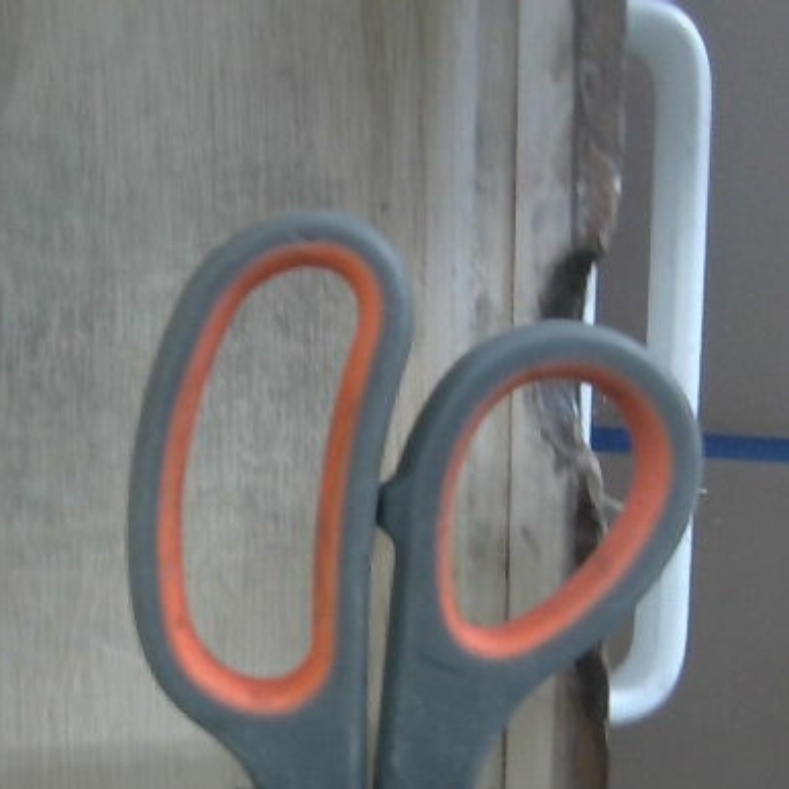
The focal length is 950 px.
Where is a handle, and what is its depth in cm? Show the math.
Pixel: (296, 724)
Endpoints: (129, 565), (368, 588)
Apparent size = √((368 − 129)² + (588 − 565)²) = 240 px
Real size ≈ 3.6 cm
Distance = focal length × real size ÷ apparent size = 950 × 3.6 ÷ 240 = 14.2 cm
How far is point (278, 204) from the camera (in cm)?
23.8
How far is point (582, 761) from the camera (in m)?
0.197
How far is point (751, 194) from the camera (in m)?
0.367
